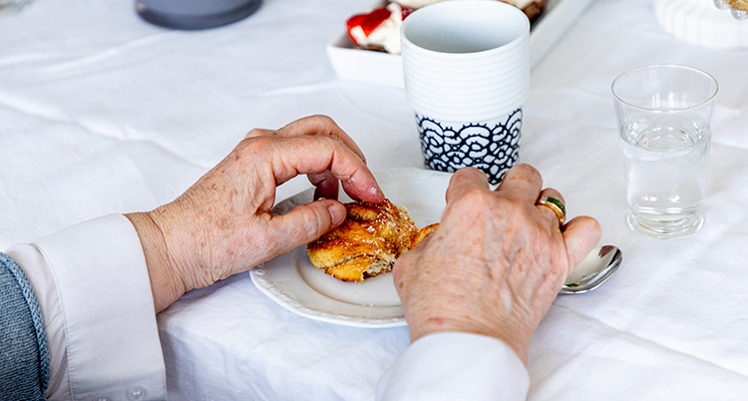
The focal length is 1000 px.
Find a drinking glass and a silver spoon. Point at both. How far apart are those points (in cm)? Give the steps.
Drinking glass: at (664, 145), depth: about 58.2 cm
Silver spoon: at (593, 270), depth: about 55.9 cm
Offset in the image plane: about 8.5 cm
Depth offset = 58.2 - 55.9 = 2.3 cm
Straight-line distance = sqrt(offset in the image plane^2 + depth offset^2) = sqrt(8.5^2 + 2.3^2) = 8.8 cm
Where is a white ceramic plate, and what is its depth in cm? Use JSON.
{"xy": [342, 294], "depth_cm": 56.4}
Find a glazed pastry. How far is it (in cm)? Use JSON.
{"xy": [364, 241], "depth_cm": 58.0}
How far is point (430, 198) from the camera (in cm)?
63.3
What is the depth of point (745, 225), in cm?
58.2
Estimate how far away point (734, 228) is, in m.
0.58
